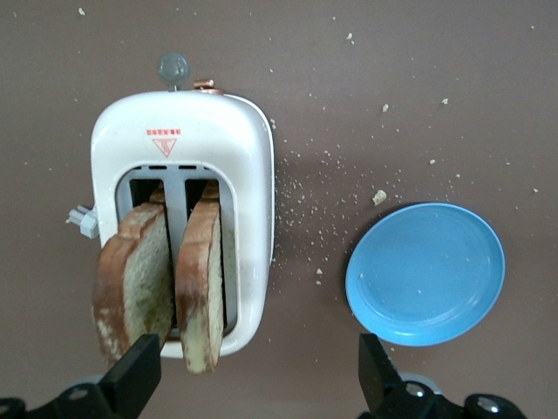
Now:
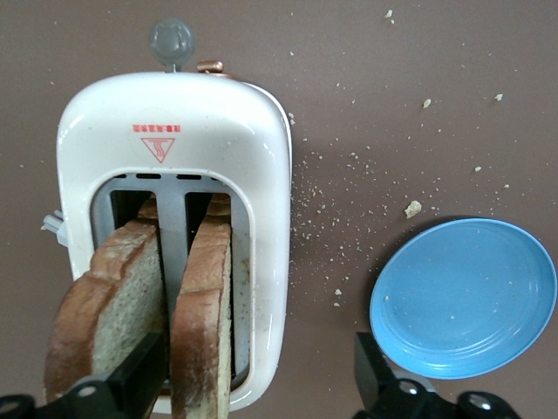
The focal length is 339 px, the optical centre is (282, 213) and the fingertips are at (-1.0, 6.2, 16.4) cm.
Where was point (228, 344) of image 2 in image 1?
[219, 296]
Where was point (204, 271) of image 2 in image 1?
[198, 231]
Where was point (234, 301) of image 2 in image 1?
[224, 263]
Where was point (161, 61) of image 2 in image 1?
[165, 83]
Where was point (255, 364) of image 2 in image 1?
[242, 312]
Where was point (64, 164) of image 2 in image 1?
[96, 160]
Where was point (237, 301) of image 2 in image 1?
[226, 263]
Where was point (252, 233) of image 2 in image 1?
[235, 208]
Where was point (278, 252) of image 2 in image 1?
[257, 224]
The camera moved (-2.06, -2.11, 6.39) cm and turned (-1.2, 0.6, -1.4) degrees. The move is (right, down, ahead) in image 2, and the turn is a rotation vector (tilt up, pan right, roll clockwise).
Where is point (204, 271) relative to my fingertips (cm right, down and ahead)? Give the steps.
In image 1: (198, 231)
Lens distortion: small
Without the rotation = (198, 231) rotated by (1.2, -0.6, 1.4) degrees = (194, 222)
Shift in y = 222 − 271 = -49 px
Pixels from centre = 222 − 213 = 9 px
Depth = (focal length × move down − pixels from centre × move ahead) ÷ shift = (339 × (-2.11) − 9 × 6.39) ÷ (-49) = (-715.29 − 57.51) ÷ (-49) = -772.8 ÷ (-49) = 15.8 cm
Right of the camera = (x − centre x) × depth ÷ focal length = (204 − 282) × 15.8 ÷ 339 = -3.6 cm
Down from the camera = (y − centre y) × depth ÷ focal length = (271 − 213) × 15.8 ÷ 339 = 2.7 cm
Offset = (right, down, depth) − fingertips = (-3.6, 2.7, 15.8) − (-1.0, 6.2, 16.4) = (-2.6, -3.5, -0.6) cm
Between the fingers? no
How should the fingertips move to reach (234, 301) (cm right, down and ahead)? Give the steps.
In image 1: (224, 263)
Lens distortion: small
Without the rotation = (224, 263) rotated by (1.2, -0.6, 1.4) degrees = (219, 254)
Shift in y = 254 − 301 = -47 px
Pixels from centre = 254 − 213 = 41 px
Depth = (focal length × move down − pixels from centre × move ahead) ÷ shift = (339 × (-2.11) − 41 × 6.39) ÷ (-47) = (-715.29 − 261.99) ÷ (-47) = -977.28 ÷ (-47) = 20.8 cm
Right of the camera = (x − centre x) × depth ÷ focal length = (234 − 282) × 20.8 ÷ 339 = -2.9 cm
Down from the camera = (y − centre y) × depth ÷ focal length = (301 − 213) × 20.8 ÷ 339 = 5.4 cm
Offset = (right, down, depth) − fingertips = (-2.9, 5.4, 20.8) − (-1.0, 6.2, 16.4) = (-1.9, -0.8, 4.4) cm
Between the fingers? no
